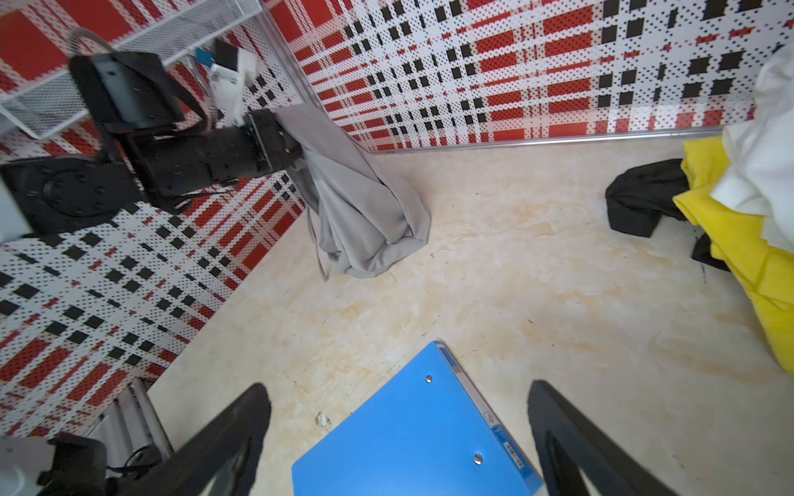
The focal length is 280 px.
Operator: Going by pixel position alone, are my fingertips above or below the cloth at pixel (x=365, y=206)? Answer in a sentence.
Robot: The fingertips appear below the cloth at pixel (x=365, y=206) in the 2D image.
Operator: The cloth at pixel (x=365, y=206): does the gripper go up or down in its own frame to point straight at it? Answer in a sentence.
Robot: Go down.
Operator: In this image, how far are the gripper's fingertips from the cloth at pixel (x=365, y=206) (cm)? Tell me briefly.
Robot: My estimate: 35.4 cm.
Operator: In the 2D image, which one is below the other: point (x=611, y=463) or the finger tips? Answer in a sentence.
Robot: Point (x=611, y=463) appears below the finger tips in the 2D image.
